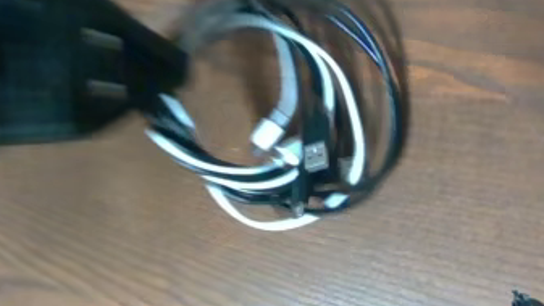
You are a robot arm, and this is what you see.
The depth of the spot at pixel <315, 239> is 30.8 cm.
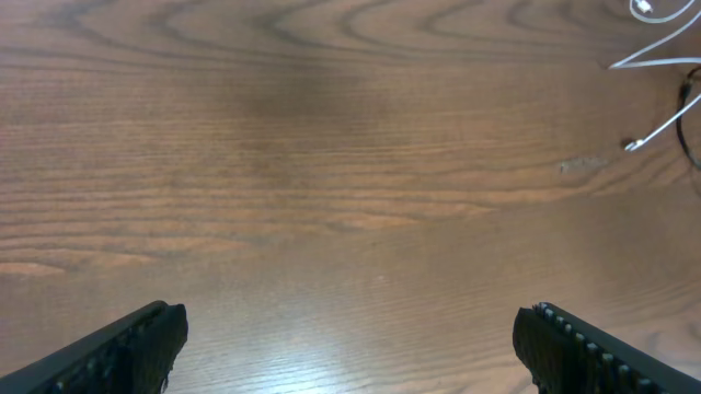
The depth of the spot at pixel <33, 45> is 34.5 cm.
